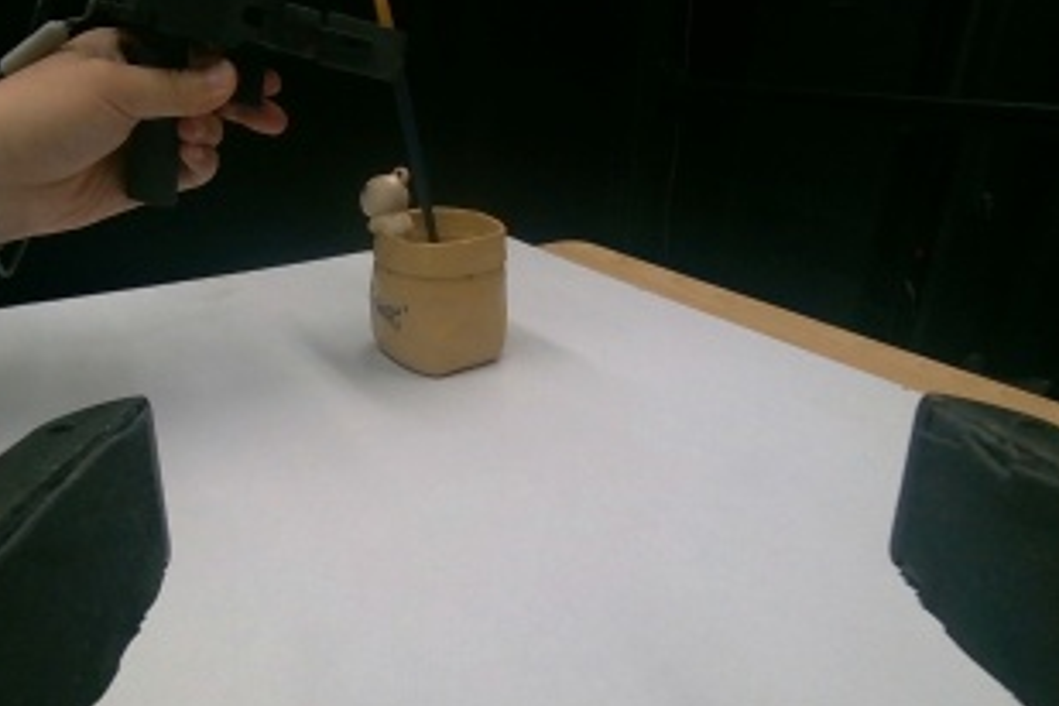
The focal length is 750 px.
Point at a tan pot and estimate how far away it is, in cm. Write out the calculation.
Location: (436, 293)
Edge pixels: (371, 291), (505, 291)
Apparent size = 505 - 371 = 134 px
Actual size ≈ 7.4 cm
Depth = focal length · actual size / apparent size = 750 · 7.4 / 134 = 41.4 cm
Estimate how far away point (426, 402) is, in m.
0.388
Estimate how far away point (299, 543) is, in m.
0.282
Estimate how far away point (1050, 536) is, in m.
0.065
